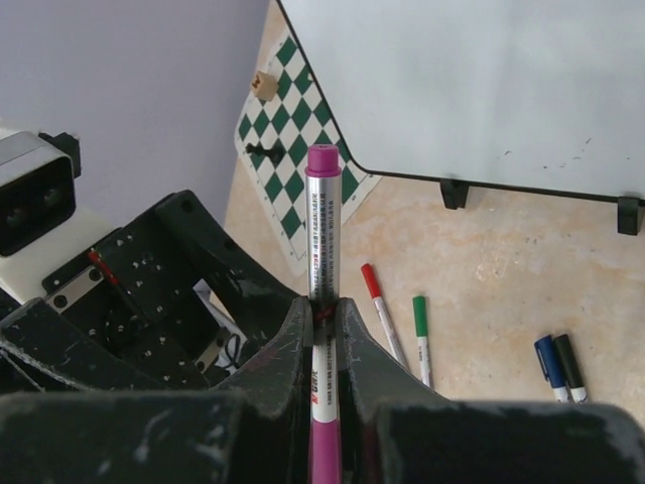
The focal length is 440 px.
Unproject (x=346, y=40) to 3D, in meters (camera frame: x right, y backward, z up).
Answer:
(0.021, -0.384, 0.177)

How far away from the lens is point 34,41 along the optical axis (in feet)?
1.982

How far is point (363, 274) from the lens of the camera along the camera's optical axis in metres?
0.508

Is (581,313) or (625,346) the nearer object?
(625,346)

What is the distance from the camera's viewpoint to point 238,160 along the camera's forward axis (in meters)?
0.758

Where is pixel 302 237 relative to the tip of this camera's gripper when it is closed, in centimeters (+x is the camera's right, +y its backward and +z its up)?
(-2.9, -46.2, 2.8)

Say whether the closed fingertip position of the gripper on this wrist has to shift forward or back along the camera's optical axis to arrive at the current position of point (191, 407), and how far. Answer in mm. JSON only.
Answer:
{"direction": "back", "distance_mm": 115}

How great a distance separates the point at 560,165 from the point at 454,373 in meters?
0.219

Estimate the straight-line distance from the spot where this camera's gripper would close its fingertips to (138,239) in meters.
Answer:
0.133

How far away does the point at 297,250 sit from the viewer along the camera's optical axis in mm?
617

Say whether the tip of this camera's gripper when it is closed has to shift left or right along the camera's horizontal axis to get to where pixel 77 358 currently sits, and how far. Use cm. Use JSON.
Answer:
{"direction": "left", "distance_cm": 10.3}

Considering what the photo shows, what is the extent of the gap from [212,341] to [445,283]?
259 mm

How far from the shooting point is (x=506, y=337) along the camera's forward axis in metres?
0.385

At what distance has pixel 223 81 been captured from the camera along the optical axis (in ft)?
2.545

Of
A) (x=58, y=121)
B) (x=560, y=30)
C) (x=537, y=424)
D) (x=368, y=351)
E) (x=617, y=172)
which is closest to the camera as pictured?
(x=537, y=424)

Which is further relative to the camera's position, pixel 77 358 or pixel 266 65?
pixel 266 65

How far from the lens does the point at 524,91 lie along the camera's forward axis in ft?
0.981

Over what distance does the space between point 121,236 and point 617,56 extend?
11.60 inches

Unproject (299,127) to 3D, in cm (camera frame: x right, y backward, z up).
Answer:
(-3.2, -63.2, 16.5)

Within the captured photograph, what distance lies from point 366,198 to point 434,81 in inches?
7.78

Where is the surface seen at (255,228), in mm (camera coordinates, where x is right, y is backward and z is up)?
(-106, -704, 22)

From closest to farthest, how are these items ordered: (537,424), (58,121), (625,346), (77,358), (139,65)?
(537,424) < (77,358) < (625,346) < (58,121) < (139,65)

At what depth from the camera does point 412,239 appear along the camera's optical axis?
18.53 inches

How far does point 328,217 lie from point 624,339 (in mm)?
310

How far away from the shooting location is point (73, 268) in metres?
0.217

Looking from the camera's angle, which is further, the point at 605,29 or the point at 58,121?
the point at 58,121

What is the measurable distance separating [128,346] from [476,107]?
293mm
